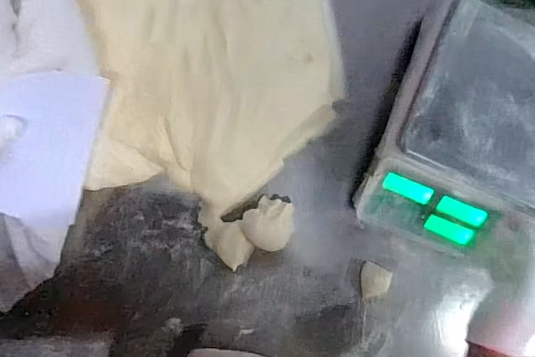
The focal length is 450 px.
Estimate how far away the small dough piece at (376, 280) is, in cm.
65.8
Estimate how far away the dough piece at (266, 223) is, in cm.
62.8
